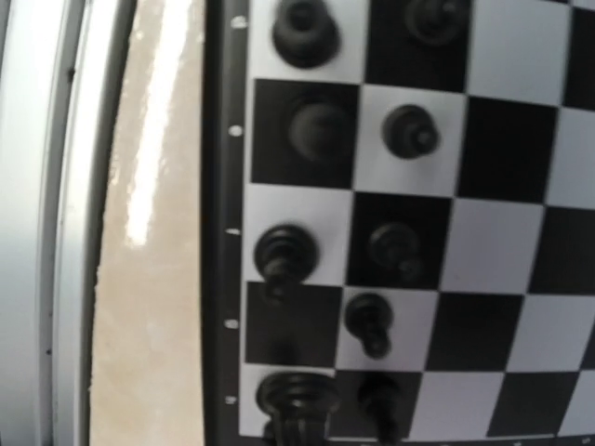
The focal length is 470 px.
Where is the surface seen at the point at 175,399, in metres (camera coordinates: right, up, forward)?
(-0.048, -0.072, 0.185)

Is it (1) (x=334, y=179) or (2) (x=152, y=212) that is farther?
(2) (x=152, y=212)

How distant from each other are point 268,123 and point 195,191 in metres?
0.039

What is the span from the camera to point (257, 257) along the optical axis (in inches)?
5.66

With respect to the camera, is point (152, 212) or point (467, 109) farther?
point (152, 212)

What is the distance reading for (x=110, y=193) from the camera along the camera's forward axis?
0.527 ft

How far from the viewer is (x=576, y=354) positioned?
15.9 cm

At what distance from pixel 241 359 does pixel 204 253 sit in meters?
0.040

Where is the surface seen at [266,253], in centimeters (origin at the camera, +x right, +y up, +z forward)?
(-0.8, -0.9, 14.0)

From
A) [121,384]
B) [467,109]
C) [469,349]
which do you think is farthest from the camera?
[121,384]

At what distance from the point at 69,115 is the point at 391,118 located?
0.109 meters

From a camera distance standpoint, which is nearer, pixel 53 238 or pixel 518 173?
pixel 518 173

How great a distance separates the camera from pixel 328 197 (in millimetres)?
143

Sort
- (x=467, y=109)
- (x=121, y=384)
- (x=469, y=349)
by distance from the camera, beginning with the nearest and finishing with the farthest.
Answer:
(x=467, y=109)
(x=469, y=349)
(x=121, y=384)

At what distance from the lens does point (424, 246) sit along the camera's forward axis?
0.483 ft

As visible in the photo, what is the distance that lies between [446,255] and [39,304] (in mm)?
153

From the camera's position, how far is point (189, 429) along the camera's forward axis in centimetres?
19.0

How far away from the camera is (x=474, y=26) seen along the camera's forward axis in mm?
128

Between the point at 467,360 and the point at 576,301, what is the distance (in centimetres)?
4.5

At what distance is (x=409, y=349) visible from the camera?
0.519ft

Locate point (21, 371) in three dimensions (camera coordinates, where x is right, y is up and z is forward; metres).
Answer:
(-0.116, -0.064, 0.182)

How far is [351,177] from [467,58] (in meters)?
0.049

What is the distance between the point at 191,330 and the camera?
17.5 cm
